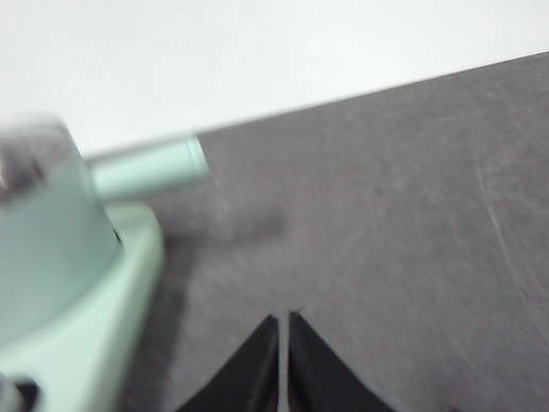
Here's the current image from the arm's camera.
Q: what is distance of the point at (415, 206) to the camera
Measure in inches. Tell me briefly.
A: The point at (415, 206) is at a depth of 16.7 inches.
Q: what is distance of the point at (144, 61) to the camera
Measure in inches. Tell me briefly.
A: The point at (144, 61) is at a depth of 26.9 inches.
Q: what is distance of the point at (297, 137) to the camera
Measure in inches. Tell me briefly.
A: The point at (297, 137) is at a depth of 24.6 inches.
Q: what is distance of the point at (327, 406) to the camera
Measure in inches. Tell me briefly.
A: The point at (327, 406) is at a depth of 3.1 inches.
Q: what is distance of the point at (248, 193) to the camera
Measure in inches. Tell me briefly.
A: The point at (248, 193) is at a depth of 20.6 inches.
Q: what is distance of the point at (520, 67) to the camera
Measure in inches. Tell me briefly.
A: The point at (520, 67) is at a depth of 25.6 inches.
